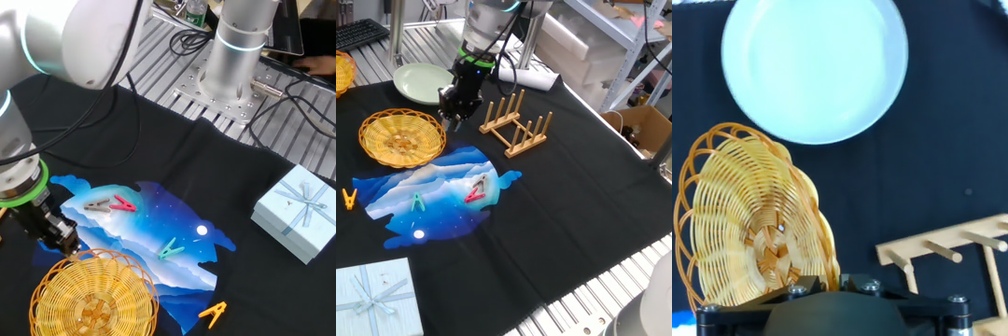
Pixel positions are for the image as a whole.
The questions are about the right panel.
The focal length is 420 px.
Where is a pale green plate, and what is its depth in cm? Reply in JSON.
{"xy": [814, 65], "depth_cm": 47.7}
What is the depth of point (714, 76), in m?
0.477
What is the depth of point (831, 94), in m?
0.477
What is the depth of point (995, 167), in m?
0.495
